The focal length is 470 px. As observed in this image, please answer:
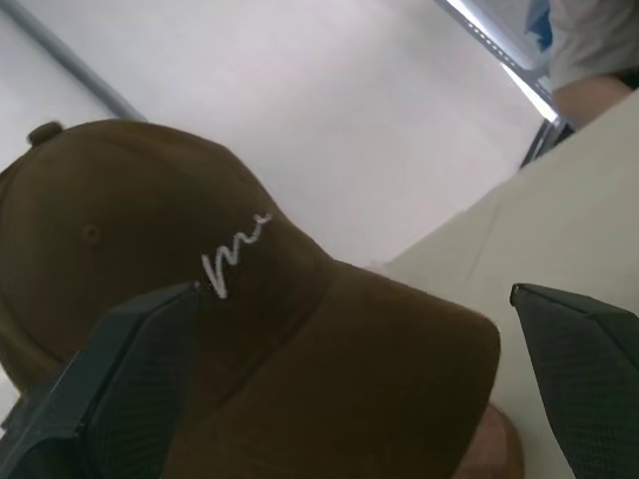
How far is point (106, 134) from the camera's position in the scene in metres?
0.195

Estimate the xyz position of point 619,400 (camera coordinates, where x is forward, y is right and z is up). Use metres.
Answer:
(0.068, 0.045, -0.024)

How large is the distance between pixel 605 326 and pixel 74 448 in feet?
0.262

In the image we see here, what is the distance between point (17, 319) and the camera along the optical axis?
6.60 inches

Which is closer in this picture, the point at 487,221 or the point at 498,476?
the point at 498,476

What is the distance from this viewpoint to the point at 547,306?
9.1 cm

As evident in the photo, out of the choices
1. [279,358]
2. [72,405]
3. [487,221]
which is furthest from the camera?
[487,221]

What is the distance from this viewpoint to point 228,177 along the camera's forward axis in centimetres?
20.3

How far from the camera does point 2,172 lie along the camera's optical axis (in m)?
0.195

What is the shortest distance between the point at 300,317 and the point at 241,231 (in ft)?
0.135

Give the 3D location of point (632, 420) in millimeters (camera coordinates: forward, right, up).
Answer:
(66, 45, -26)

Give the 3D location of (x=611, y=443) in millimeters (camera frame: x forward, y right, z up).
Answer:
(70, 45, -32)

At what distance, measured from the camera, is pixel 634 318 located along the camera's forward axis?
0.254ft

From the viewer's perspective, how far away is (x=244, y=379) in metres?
0.166

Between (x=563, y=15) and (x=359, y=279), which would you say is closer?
(x=359, y=279)

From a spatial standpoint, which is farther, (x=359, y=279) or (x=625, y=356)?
(x=359, y=279)

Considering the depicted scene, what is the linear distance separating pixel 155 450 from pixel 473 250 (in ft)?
1.685

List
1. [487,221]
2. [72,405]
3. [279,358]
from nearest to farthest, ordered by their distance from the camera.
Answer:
[72,405], [279,358], [487,221]

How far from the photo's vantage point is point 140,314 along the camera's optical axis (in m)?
0.077

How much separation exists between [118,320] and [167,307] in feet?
0.034

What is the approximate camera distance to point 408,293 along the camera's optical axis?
0.653 feet

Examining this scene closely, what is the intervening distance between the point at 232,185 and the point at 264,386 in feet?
0.281
